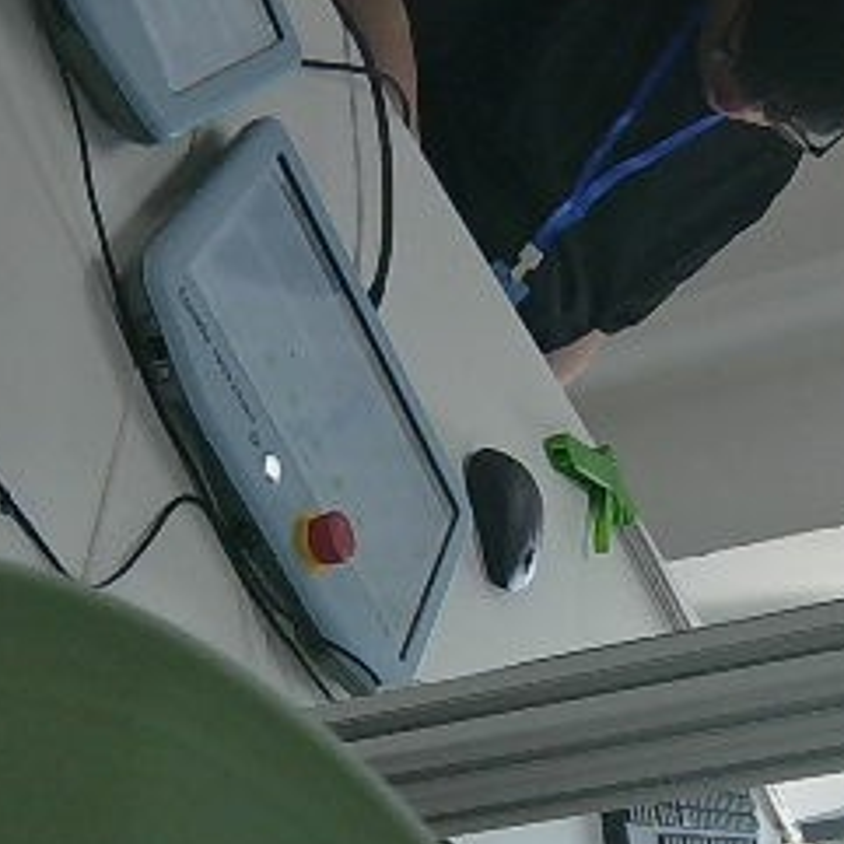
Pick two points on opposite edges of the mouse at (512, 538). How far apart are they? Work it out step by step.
Actual span ~ 10.4 cm
Edges: (495, 450), (522, 587)
Apparent span = sqrt((522 - 495)**2 + (587 - 450)**2) = 140 px
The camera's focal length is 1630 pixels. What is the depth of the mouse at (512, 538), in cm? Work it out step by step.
Distance = focal length * actual span / apparent span = 1630 * 10.4 / 140 = 121.1 cm
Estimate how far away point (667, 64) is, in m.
1.461
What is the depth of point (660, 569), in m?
1.579
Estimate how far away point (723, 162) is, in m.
1.580
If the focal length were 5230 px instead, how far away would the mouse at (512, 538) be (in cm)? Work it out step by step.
Distance = focal length * actual span / apparent span = 5230 * 10.4 / 140 = 388.5 cm
